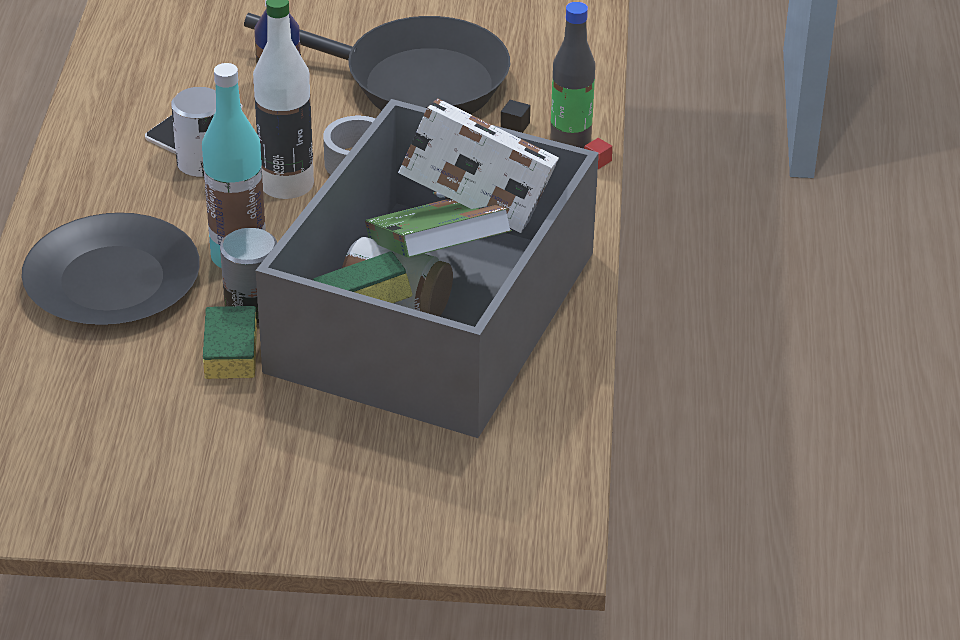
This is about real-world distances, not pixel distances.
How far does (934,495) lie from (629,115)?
3.904 ft

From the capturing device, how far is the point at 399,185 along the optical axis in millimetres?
3192

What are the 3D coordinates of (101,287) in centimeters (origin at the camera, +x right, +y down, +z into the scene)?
(-50.4, -4.3, 306.6)

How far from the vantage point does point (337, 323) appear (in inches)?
111.64

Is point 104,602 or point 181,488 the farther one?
point 104,602

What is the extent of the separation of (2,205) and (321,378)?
1757mm

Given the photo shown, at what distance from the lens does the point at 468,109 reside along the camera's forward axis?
11.019 ft

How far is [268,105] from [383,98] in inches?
10.13

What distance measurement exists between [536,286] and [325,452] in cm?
34.4

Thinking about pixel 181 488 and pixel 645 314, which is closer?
pixel 181 488

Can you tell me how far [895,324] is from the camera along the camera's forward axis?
4243 mm

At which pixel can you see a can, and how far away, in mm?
(192, 127), 3198 mm

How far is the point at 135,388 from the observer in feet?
9.587

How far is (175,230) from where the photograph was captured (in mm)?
3133

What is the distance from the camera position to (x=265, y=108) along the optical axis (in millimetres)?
3131

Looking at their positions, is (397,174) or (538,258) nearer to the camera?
(538,258)

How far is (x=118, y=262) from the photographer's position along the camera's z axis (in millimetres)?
3107

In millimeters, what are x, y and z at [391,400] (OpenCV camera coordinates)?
(-111, 101, 2881)
